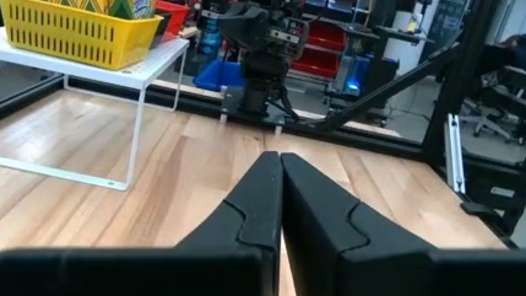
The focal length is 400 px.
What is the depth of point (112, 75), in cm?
42.1
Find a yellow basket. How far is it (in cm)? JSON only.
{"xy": [103, 41], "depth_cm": 41.8}
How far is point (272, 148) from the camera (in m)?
0.69
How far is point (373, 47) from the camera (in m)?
3.70
